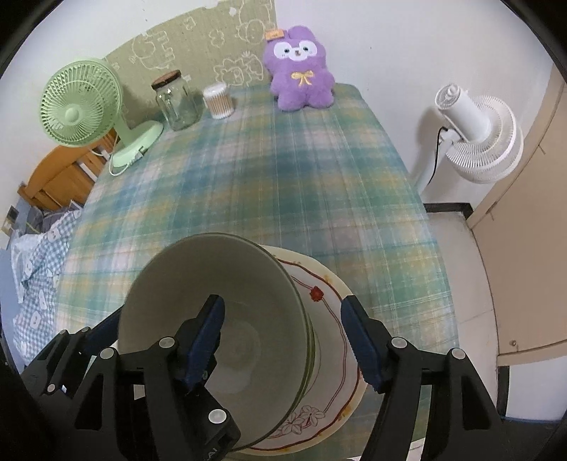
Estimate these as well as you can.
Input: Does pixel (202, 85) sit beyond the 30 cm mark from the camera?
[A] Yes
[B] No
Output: A
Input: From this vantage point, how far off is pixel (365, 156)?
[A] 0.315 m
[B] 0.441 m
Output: A
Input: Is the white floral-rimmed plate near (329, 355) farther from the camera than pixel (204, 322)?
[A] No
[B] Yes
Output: B
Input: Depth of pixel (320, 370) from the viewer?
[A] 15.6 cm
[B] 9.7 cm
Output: A
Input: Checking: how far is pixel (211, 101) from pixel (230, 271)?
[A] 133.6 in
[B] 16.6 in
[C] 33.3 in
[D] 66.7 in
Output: B
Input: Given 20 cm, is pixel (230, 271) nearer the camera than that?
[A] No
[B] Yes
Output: B
